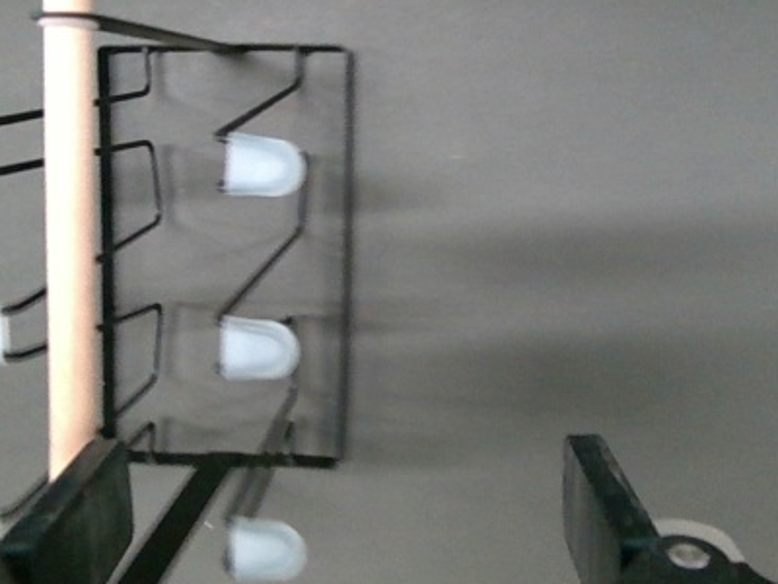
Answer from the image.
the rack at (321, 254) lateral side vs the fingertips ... left
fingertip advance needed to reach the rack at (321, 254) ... 0.243 m
